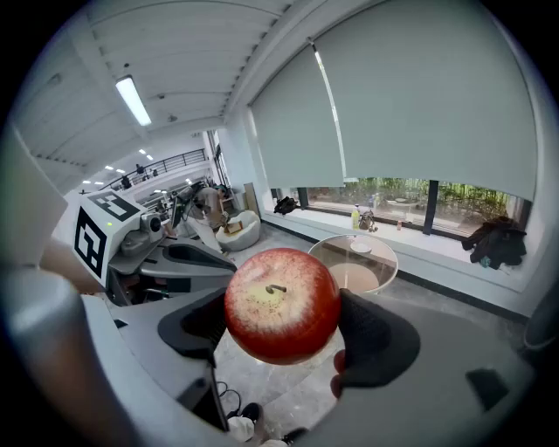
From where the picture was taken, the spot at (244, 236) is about 2.313 m away.
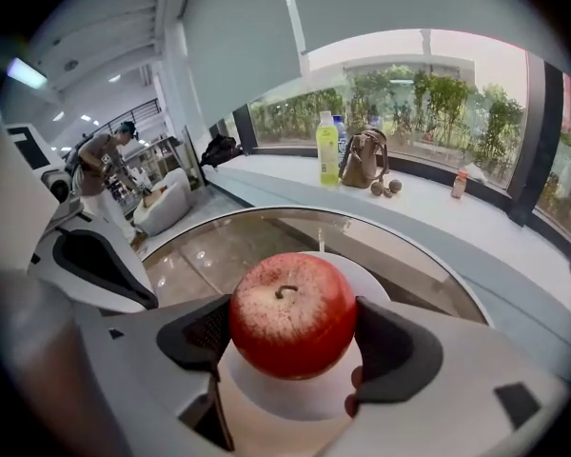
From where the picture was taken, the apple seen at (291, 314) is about 0.060 m away.
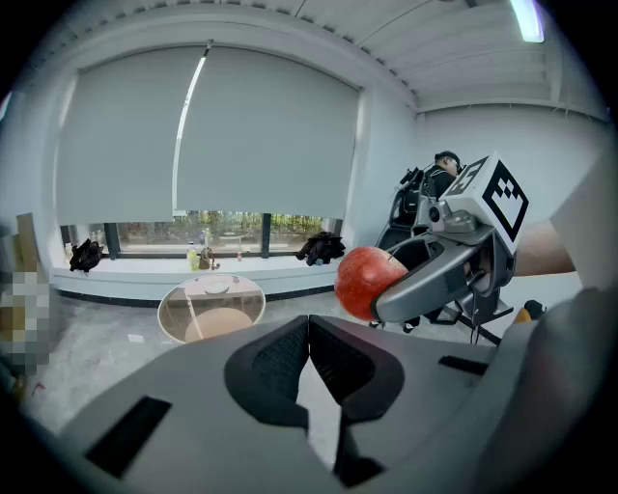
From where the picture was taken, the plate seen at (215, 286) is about 0.927 m away.
